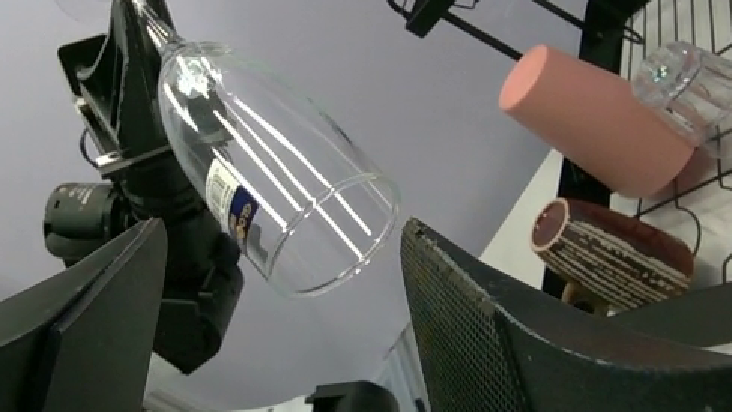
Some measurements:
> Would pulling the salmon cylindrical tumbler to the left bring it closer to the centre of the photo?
Yes
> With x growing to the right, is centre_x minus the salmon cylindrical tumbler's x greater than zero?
No
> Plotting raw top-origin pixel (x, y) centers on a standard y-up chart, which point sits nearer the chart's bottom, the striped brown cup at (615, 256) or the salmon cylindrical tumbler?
The salmon cylindrical tumbler
